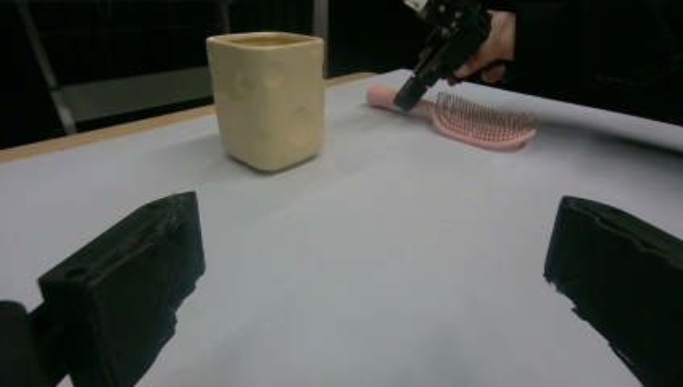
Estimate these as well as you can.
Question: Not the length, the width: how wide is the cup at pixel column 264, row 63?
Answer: Looks like 9.7 centimeters.

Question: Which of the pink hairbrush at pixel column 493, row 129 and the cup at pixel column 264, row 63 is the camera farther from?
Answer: The pink hairbrush is the farther one.

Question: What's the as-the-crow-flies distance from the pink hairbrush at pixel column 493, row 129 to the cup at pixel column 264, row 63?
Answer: 27.9 centimeters

